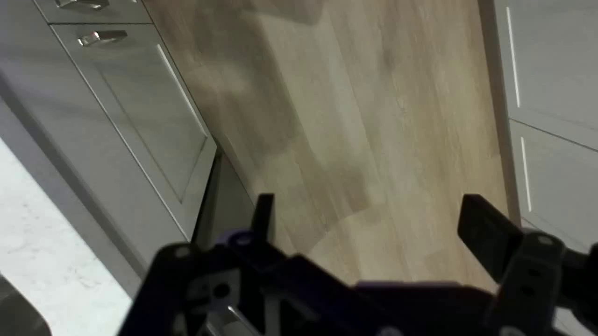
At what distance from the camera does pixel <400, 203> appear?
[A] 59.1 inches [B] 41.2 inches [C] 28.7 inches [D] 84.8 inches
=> A
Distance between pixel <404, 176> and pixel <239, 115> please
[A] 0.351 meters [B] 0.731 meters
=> B
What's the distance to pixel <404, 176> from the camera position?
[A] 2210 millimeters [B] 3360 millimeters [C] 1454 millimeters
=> C
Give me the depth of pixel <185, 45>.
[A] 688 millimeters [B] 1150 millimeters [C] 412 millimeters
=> B
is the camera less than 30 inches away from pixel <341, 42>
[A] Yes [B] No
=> B
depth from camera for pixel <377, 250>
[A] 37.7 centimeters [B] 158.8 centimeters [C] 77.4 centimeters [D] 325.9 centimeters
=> B
